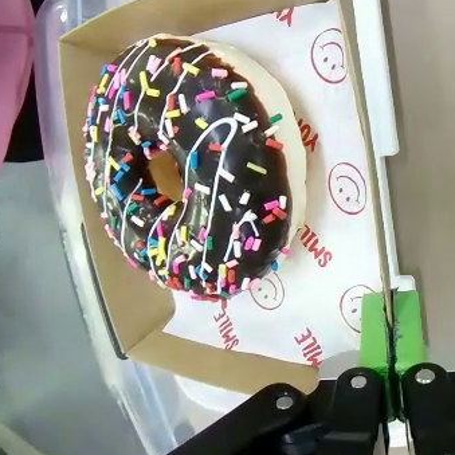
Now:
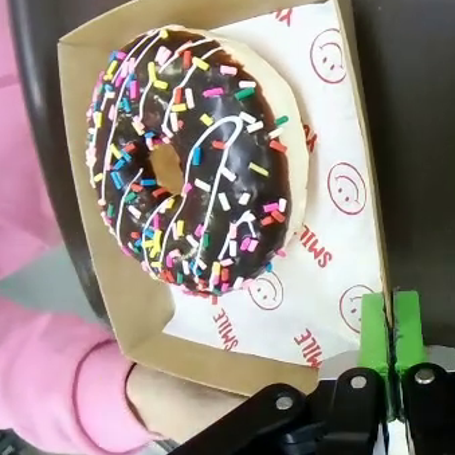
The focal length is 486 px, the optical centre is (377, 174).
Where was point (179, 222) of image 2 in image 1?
moved
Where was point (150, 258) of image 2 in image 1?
moved
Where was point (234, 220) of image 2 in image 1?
moved
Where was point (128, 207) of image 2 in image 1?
moved
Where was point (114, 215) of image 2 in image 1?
moved
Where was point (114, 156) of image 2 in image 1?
moved
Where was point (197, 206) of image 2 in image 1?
moved
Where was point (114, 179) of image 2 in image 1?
moved
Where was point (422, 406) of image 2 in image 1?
on the gripper
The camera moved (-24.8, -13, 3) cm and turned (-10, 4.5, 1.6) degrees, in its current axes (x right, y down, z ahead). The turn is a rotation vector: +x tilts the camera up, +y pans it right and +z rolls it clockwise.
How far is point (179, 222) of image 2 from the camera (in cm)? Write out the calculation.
In image 1: it moved, so can't triangulate
Depth by eye ≈ 14.8 cm
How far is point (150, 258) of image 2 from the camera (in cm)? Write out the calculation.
In image 1: it moved, so can't triangulate
Depth by eye ≈ 15.6 cm
